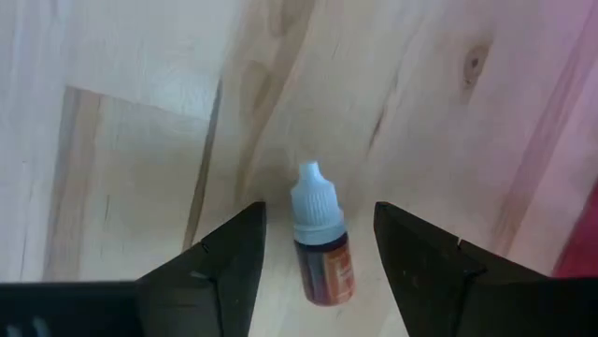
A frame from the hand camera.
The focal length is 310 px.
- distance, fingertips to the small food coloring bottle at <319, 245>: 1.6 cm
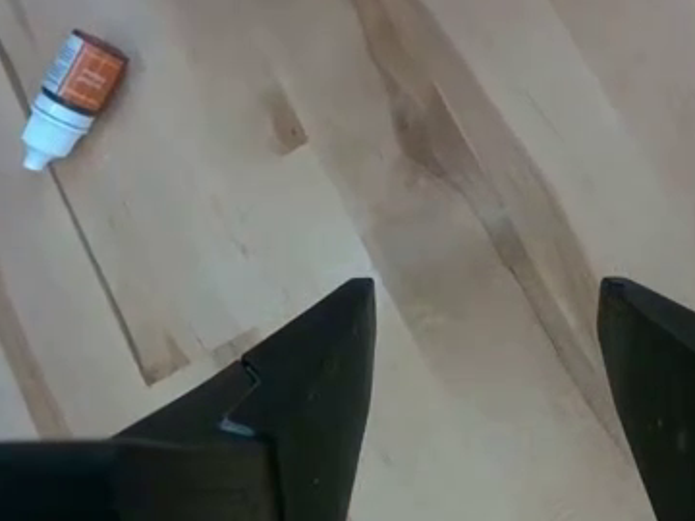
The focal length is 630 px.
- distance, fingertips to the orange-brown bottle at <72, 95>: 16.9 cm
